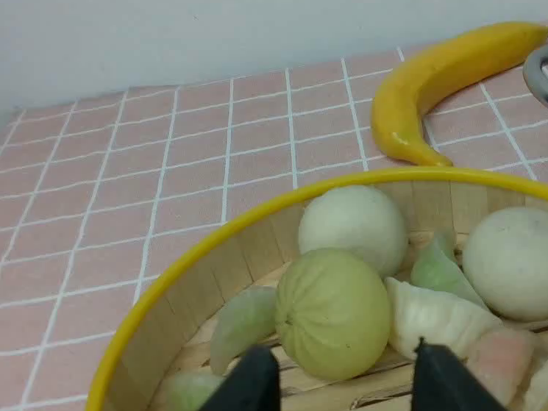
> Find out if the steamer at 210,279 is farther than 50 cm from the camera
no
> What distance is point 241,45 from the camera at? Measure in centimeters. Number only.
49.7
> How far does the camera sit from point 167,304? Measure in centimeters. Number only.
26.8
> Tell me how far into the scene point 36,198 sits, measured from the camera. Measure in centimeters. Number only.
42.2
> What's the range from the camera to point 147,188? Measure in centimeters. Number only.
40.5
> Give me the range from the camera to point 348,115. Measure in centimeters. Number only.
42.2
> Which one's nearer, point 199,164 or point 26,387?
point 26,387
